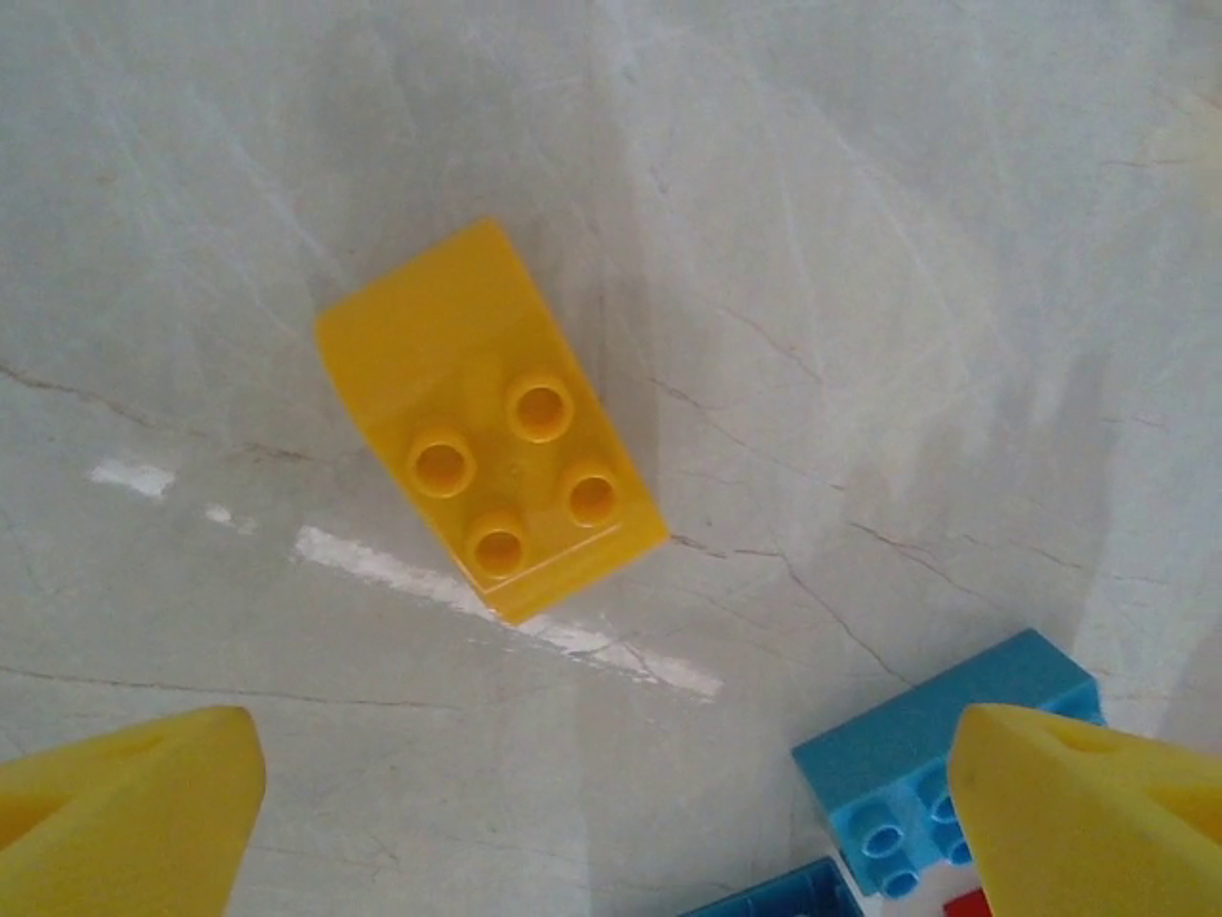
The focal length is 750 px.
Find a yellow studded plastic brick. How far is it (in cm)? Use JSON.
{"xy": [455, 373], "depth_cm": 10.5}
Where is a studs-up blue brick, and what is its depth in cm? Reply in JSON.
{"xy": [875, 772], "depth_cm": 15.8}
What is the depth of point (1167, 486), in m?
0.165
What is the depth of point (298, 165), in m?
0.108
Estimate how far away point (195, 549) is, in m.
0.126
